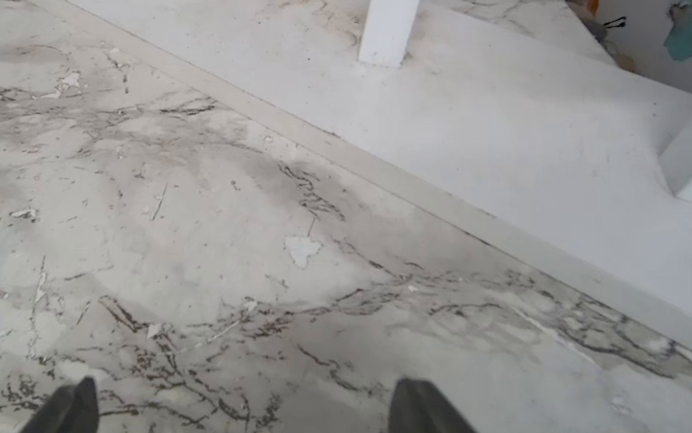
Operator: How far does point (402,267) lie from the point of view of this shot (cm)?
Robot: The distance from the camera to point (402,267) is 22.5 cm.
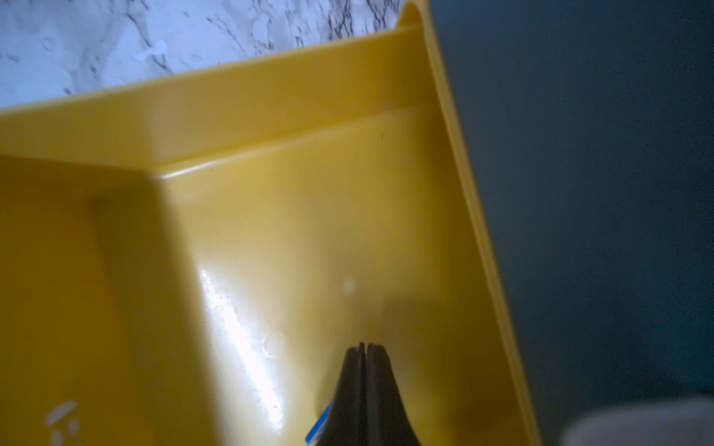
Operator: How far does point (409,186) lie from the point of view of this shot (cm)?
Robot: The distance from the camera to point (409,186) is 14.0 cm.
